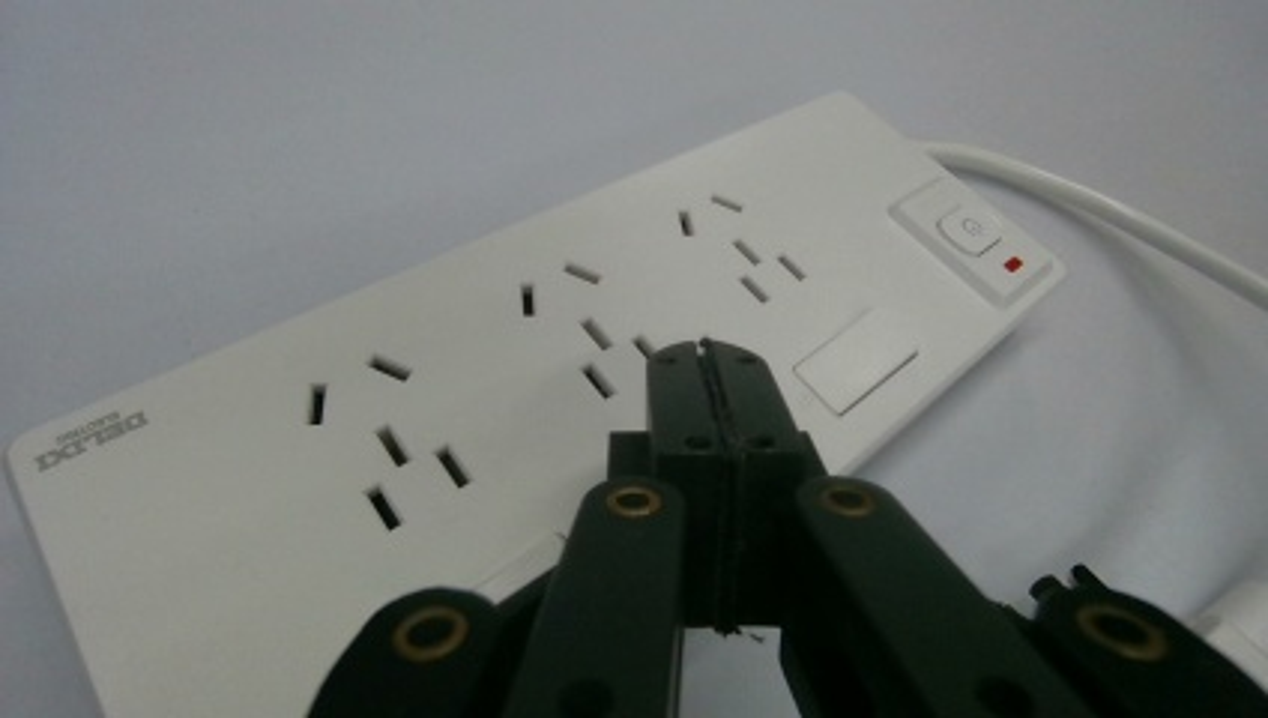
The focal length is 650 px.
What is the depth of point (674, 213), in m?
0.16
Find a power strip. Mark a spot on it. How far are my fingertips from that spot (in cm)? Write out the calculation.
Where the fingertips would meet: pixel (689, 402), depth ≈ 11.4 cm
Power strip: pixel (357, 462), depth ≈ 10.8 cm
Ahead = object depth - fingertip depth = 10.8 - 11.4 = -0.6 cm
Right of the fingertips ≈ -5.6 cm
Down from the fingertips ≈ 1.0 cm
Total distance = √(ahead² + right² + down²) = √((-0.6)² + (-5.6)² + 1.0²) = 5.7 cm
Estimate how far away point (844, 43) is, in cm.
25.8
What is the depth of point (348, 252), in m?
0.16
